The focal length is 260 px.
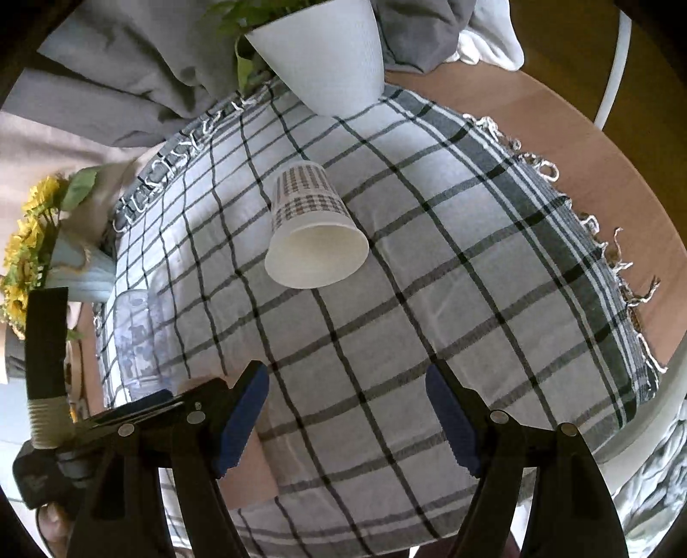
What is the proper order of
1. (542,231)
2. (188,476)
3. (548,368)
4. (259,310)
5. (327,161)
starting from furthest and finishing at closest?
(327,161) > (259,310) > (542,231) > (548,368) > (188,476)

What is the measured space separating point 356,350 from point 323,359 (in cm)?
2.7

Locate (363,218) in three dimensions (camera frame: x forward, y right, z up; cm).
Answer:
(22.2, 1.4, 6.5)

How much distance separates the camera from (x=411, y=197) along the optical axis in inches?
8.38

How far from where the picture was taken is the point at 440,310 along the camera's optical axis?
18.3 centimetres

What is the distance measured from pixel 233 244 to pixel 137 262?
0.245m

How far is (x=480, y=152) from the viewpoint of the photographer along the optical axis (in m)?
0.200

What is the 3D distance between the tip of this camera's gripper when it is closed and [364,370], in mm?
65

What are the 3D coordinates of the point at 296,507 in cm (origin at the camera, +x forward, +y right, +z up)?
(17.3, -4.5, -18.6)

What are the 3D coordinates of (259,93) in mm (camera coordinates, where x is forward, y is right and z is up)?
(329, -145, 334)

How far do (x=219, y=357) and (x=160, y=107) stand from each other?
0.412 metres

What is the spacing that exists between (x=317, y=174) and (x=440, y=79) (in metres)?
0.249

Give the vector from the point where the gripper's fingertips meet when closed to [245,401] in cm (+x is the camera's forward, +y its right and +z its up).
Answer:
(-4.6, -3.7, -0.1)

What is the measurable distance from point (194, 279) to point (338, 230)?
0.683ft

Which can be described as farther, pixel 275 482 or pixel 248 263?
pixel 248 263

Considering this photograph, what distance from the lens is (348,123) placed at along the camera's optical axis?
0.263m

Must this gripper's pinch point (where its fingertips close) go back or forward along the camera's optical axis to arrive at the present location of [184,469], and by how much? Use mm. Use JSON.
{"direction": "back", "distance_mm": 82}

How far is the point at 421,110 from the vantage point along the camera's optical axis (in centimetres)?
23.2

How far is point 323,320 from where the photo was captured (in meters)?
0.210

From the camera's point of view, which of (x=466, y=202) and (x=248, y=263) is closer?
(x=466, y=202)

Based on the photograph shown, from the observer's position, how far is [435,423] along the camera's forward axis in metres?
0.163

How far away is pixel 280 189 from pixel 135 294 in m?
0.229

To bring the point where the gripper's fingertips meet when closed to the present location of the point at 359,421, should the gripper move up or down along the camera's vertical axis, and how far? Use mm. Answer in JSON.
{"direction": "down", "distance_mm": 58}

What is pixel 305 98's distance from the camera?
259mm

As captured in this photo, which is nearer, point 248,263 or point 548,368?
point 548,368

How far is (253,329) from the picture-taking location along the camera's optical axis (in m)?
0.230

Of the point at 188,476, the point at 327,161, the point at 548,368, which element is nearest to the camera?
the point at 188,476
